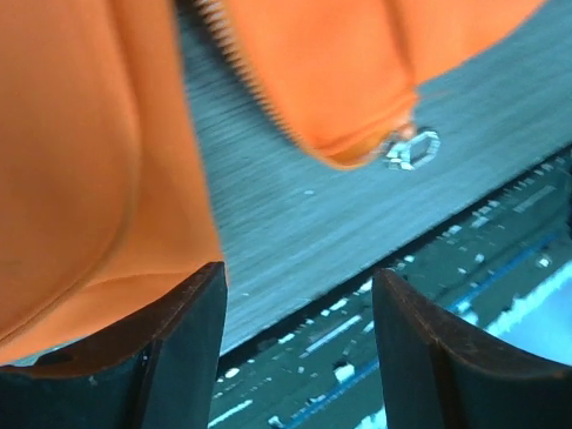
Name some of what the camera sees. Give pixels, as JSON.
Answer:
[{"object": "small metal ring", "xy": [414, 151]}]

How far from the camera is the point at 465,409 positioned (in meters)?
0.060

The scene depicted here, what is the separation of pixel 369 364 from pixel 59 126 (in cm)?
21.9

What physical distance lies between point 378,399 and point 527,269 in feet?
0.480

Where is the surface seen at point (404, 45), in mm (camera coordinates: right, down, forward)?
(41, -59, 159)

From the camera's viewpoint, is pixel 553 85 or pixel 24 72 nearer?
pixel 24 72

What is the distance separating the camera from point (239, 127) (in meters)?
0.173

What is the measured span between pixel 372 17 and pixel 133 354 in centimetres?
12.8

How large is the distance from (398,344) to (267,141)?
0.105 metres

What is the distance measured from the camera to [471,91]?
230 mm

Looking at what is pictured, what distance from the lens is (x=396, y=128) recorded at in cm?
20.5

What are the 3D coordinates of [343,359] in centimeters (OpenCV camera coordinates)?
(3.3, 8.2, 25.9)

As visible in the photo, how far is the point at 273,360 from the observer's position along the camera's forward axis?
23.0cm

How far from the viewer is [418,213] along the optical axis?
0.244m

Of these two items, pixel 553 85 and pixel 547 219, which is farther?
pixel 547 219

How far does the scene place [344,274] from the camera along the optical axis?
0.233 m

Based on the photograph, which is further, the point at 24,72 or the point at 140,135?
the point at 140,135

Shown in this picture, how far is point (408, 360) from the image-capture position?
0.091 meters
